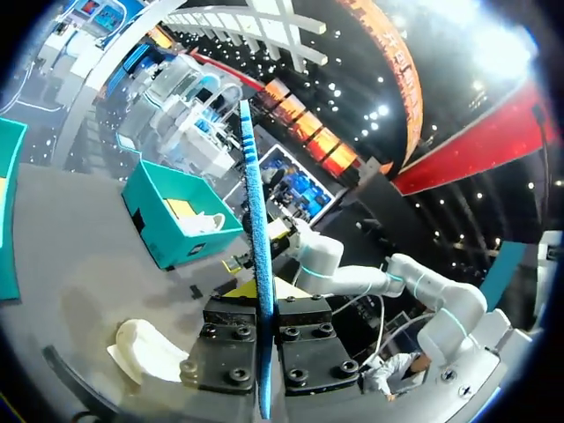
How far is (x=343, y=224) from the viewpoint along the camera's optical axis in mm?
2472

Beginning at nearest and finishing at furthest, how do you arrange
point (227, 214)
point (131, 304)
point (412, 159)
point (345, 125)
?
1. point (131, 304)
2. point (227, 214)
3. point (412, 159)
4. point (345, 125)

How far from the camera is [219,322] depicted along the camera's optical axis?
2.76 inches

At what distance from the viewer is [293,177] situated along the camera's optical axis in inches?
222.57

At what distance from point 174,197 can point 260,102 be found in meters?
6.125

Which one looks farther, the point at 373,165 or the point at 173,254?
the point at 373,165

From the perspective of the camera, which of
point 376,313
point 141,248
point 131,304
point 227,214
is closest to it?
point 131,304

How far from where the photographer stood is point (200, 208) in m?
0.783

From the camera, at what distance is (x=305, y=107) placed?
541.7cm

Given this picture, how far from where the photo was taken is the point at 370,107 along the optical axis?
3990 millimetres

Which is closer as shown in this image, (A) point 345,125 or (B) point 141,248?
(B) point 141,248

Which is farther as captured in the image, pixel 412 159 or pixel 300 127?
pixel 300 127

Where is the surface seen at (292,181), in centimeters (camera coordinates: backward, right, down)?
(-566.8, 48.6, -89.2)

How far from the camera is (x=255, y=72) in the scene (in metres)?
5.441

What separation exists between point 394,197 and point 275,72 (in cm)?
591.4

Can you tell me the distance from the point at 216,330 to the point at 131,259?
0.431 m

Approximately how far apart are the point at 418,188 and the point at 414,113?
187.1cm

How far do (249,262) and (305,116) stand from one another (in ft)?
19.899

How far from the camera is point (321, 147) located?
5476 mm

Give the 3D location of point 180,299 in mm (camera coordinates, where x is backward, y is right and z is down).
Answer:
(-386, -241, 221)

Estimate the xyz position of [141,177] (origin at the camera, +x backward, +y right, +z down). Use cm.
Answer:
(-42.3, -38.3, -9.5)

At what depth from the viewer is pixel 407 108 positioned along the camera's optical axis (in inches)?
123.72

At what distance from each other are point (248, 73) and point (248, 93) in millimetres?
996
